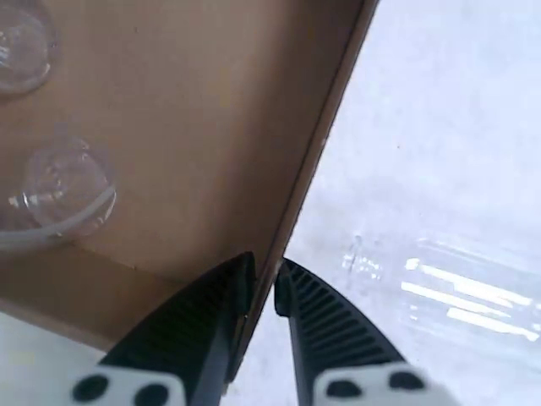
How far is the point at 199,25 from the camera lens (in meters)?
0.14

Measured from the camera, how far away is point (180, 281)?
5.79 inches

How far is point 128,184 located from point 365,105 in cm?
9.9

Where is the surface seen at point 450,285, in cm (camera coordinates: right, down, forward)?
(7.2, 3.4, 15.9)

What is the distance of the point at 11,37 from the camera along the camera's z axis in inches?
5.29

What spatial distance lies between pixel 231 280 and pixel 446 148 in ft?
0.34

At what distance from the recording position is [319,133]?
0.462ft

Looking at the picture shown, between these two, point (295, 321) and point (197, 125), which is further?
point (197, 125)

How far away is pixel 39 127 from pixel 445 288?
173 millimetres

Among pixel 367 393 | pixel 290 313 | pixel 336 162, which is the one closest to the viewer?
pixel 367 393

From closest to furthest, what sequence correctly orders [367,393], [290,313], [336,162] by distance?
[367,393] < [290,313] < [336,162]

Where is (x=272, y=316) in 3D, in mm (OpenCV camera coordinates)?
(-2, 49, 163)

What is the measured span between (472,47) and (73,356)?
8.29 inches

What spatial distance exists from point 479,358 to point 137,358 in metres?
0.14

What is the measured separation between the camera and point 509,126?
153 mm

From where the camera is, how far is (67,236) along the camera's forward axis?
14.7cm

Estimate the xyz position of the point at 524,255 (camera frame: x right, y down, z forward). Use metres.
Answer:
(0.101, 0.022, 0.157)

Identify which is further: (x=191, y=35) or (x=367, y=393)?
(x=191, y=35)

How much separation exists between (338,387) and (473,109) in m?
0.13

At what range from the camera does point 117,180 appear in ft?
0.48

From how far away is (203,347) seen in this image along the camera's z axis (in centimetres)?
8.8

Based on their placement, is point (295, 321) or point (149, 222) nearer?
point (295, 321)

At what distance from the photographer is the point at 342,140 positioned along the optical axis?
0.16 metres
